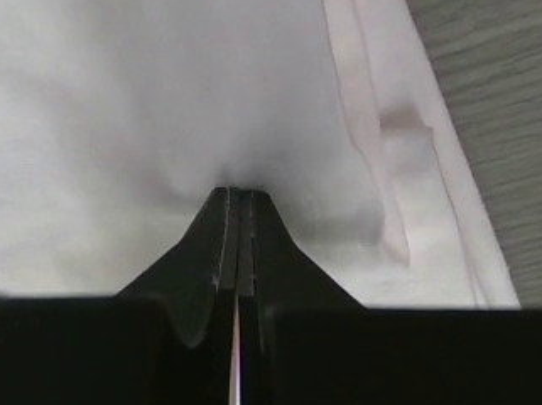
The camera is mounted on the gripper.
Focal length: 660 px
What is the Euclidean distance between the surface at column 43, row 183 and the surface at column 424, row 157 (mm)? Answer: 86 millimetres
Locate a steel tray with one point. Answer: not in frame
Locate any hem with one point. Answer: column 385, row 46
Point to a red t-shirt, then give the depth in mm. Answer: not in view
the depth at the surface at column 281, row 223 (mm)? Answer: 120 millimetres
